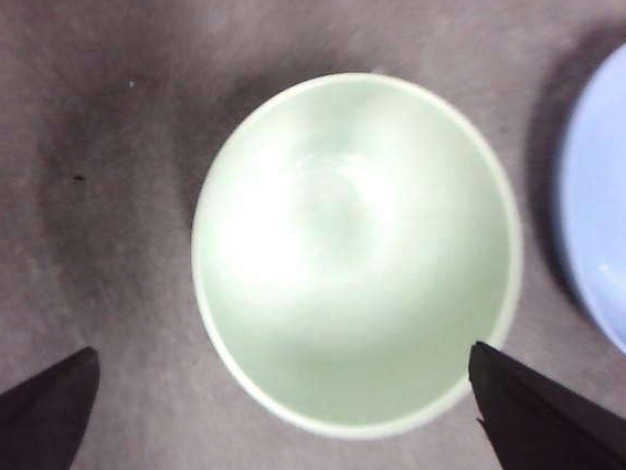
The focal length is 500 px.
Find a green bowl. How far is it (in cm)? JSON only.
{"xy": [358, 231], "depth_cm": 25.0}
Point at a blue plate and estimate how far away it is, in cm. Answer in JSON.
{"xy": [595, 157], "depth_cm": 28.4}
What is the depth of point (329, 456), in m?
0.248
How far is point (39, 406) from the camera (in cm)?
9.7
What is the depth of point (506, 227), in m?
0.216
